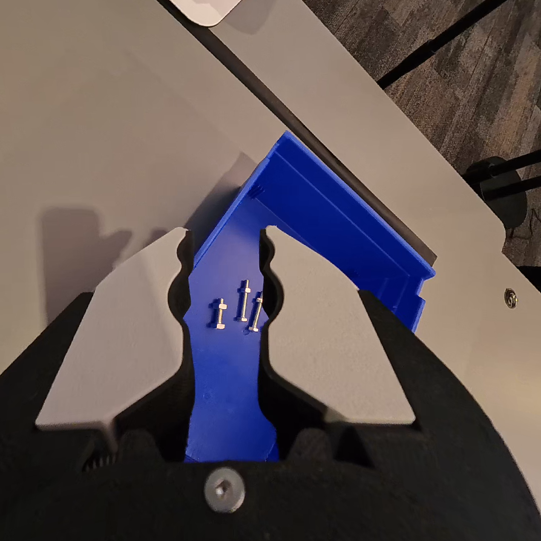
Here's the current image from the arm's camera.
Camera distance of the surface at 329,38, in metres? About 0.485 metres
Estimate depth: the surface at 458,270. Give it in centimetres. About 56.3 centimetres
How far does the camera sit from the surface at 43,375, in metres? About 0.068 metres
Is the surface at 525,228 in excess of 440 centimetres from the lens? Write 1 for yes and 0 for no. 0
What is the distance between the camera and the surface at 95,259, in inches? About 11.9 inches
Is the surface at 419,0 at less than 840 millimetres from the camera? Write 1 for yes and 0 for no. 0
